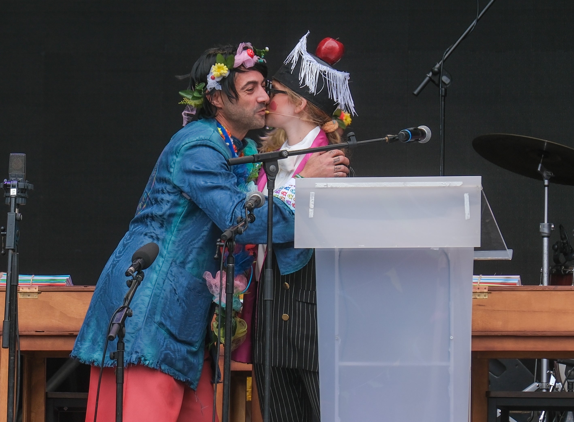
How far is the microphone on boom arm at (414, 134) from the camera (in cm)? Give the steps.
Edge pixels: (398, 134), (431, 134)
Physical size parallel to the image plane ≈ 11.0 cm
Size in pixels = 431 − 398 = 33 px
Focal length ≈ 5100 px
Distance = focal length × physical size ÷ size in pixels = 5100 × 11.0 ÷ 33 = 1700.0 cm
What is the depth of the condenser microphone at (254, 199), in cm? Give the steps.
Edge pixels: (250, 191), (250, 211)
Physical size parallel to the image plane ≈ 6.5 cm
Size in pixels = 211 − 191 = 20 px
Distance = focal length × physical size ÷ size in pixels = 5100 × 6.5 ÷ 20 = 1657.5 cm
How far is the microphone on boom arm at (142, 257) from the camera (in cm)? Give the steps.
Edge pixels: (125, 274), (157, 244)
Physical size parallel to the image plane ≈ 14.3 cm
Size in pixels = √((157 − 125)² + (274 − 244)²) = 44 px
Distance = focal length × physical size ÷ size in pixels = 5100 × 14.3 ÷ 44 = 1657.5 cm
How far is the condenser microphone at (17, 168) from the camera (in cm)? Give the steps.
Edge pixels: (17, 153), (16, 180)
Physical size parallel to the image plane ≈ 9.5 cm
Size in pixels = √((17 − 16)² + (180 − 153)²) = 27 px
Distance = focal length × physical size ÷ size in pixels = 5100 × 9.5 ÷ 27 = 1794.4 cm
